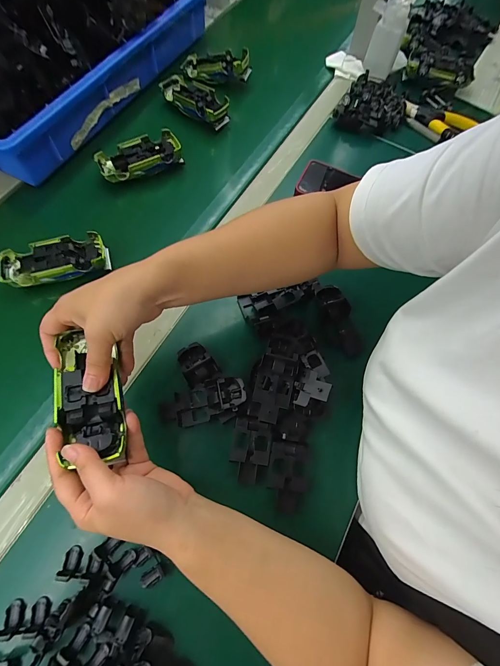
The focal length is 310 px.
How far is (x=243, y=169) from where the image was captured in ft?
1.926

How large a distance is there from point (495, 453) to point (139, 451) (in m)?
0.274

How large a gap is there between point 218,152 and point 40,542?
2.161 ft

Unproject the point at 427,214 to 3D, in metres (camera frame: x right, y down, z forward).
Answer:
(0.134, -0.087, 0.239)

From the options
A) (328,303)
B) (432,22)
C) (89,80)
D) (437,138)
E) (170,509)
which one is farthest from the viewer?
(432,22)

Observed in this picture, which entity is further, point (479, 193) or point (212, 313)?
point (212, 313)

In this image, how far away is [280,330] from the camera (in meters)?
0.374

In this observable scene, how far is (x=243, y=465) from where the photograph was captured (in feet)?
1.102

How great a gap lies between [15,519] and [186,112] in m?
0.649

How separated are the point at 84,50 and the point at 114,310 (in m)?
0.499

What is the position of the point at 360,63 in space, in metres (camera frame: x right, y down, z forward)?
(0.213, -0.513, 0.633)

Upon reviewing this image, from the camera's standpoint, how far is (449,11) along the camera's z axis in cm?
71.4

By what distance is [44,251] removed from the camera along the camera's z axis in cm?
42.0

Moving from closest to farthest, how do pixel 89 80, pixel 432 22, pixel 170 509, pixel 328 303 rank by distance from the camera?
pixel 170 509 → pixel 328 303 → pixel 89 80 → pixel 432 22

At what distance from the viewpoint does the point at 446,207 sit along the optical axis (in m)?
0.227

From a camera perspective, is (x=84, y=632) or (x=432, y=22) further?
(x=432, y=22)

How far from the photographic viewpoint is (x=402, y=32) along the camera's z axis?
1.951 feet

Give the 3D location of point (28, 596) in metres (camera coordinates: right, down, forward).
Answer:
(-0.214, 0.256, 0.284)

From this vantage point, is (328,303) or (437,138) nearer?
(328,303)

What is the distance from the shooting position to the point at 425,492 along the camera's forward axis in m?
0.229

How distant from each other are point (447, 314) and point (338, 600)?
9.95 inches

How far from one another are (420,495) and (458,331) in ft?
0.423

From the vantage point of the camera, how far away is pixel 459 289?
226mm
